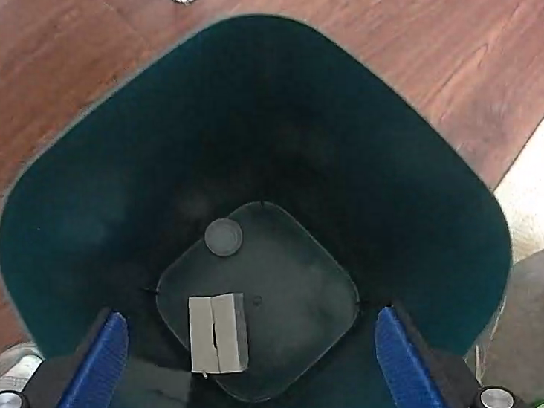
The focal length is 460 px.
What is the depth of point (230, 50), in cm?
27.0
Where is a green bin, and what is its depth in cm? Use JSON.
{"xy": [252, 76], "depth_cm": 29.9}
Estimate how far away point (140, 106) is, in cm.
26.1
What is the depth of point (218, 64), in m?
0.277
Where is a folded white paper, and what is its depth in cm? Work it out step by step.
Pixel: (218, 333)
Endpoints: (214, 295), (221, 374)
Apparent size = sqrt((221 - 214)**2 + (374 - 295)**2) = 79 px
Actual size ~ 7.8 cm
Distance = focal length * actual size / apparent size = 460 * 7.8 / 79 = 45.4 cm
